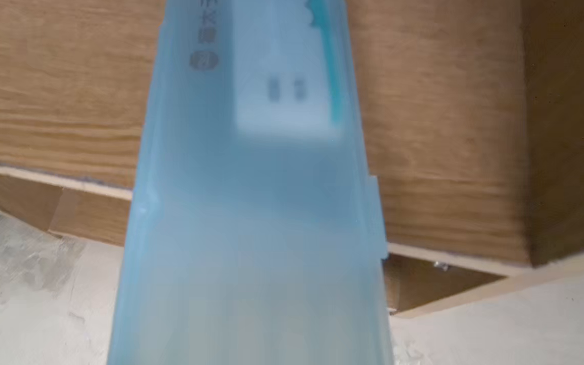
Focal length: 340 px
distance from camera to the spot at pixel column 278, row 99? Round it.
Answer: 13 cm
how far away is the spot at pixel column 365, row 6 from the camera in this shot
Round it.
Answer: 18 cm
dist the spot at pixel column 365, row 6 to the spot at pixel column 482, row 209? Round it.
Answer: 10 cm
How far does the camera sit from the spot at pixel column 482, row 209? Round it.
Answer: 14 cm
